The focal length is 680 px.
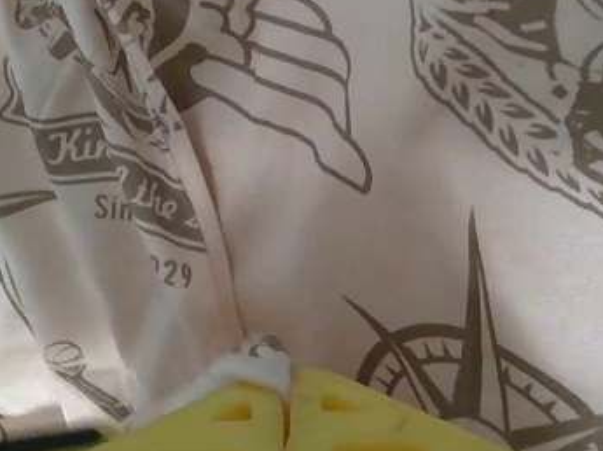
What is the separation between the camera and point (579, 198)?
14.2cm

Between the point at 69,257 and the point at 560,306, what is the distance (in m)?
0.16

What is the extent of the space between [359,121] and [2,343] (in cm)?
17.7

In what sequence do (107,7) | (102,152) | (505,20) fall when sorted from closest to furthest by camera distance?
(505,20)
(107,7)
(102,152)

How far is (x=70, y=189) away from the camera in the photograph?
215mm

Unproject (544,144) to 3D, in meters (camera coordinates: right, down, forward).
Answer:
(0.051, -0.017, 0.143)

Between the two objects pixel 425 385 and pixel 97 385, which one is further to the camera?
pixel 97 385

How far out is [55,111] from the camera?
0.21 metres

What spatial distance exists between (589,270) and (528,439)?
1.74 inches

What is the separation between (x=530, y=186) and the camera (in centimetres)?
14.7

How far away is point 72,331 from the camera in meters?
0.24

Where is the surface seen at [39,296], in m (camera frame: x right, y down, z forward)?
(-0.091, 0.024, 0.238)

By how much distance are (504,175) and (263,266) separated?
0.244 feet

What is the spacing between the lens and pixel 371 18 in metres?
0.16

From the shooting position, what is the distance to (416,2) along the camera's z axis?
0.490 feet

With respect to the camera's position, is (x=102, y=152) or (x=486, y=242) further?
(x=102, y=152)

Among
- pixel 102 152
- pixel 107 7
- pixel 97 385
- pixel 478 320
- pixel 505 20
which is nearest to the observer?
pixel 505 20

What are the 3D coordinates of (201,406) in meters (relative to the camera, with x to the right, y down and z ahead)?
(-0.012, 0.021, 0.083)

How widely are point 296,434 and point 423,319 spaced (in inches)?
3.88

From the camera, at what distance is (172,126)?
0.19 m

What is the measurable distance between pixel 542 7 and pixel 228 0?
80 millimetres

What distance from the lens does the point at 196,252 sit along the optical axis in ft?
0.64

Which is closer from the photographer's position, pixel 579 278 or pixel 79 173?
pixel 579 278
